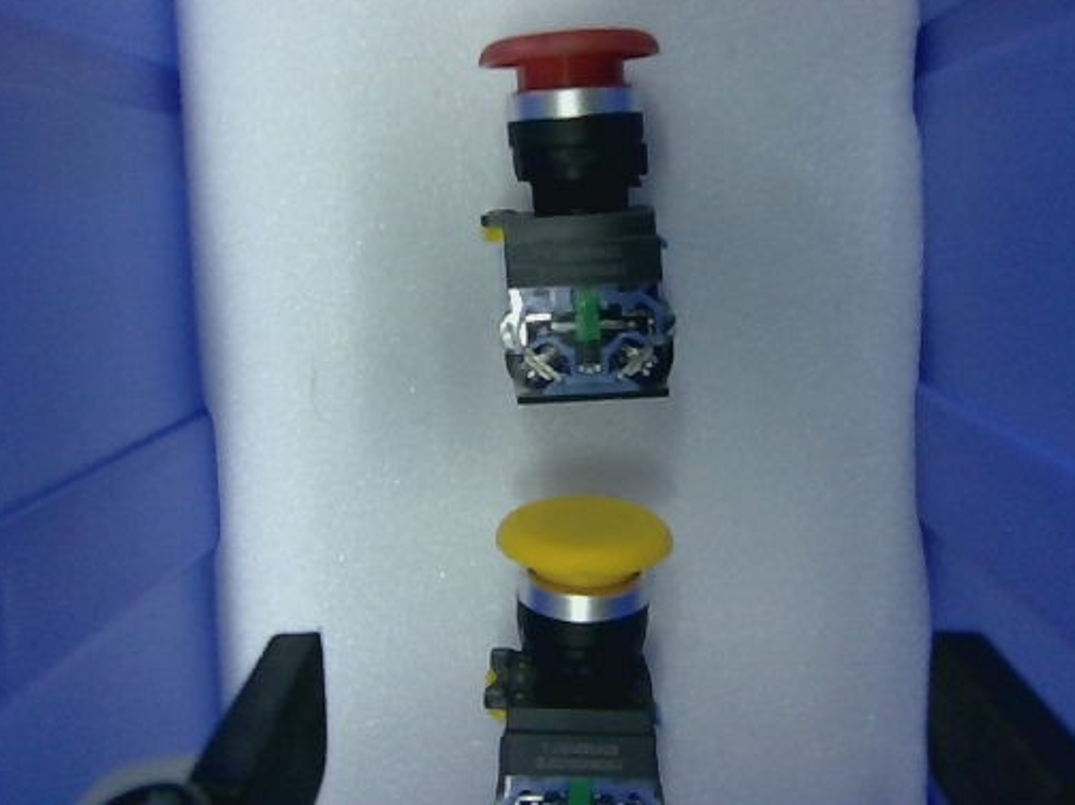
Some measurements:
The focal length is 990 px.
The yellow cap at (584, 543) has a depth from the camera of 0.21 m.
